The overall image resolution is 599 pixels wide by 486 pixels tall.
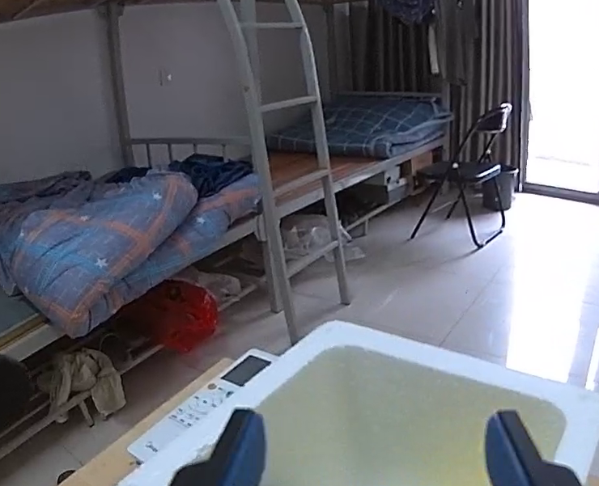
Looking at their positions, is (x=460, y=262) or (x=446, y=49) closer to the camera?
(x=460, y=262)

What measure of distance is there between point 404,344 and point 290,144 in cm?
280.4

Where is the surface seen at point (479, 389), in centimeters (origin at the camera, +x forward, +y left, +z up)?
(23.1, -9.0, -7.4)

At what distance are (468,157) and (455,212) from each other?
1.217 feet

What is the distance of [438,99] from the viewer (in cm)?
328.0

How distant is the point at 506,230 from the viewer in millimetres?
2719

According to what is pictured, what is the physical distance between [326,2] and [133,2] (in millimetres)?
1559

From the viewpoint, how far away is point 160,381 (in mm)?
1680

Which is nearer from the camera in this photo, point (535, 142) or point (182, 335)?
point (182, 335)

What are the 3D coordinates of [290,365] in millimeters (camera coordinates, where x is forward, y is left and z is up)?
(261, 6, -65)

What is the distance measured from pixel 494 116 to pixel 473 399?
8.039 feet

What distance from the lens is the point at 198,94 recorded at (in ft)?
9.099

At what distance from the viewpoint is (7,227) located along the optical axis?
4.835ft

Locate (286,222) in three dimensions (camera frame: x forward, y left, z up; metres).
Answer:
(2.335, 0.063, 0.095)

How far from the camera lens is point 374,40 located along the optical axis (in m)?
3.579

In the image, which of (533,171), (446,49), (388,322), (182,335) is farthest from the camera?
(533,171)

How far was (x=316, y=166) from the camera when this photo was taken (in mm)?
2470

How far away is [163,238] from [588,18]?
303.6 cm

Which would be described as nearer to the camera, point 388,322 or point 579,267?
point 388,322

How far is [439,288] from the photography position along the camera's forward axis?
7.085 ft

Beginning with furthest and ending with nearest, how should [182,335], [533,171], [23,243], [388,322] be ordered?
1. [533,171]
2. [388,322]
3. [182,335]
4. [23,243]

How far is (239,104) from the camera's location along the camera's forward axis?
9.969 ft

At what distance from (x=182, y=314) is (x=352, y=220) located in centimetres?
130.4
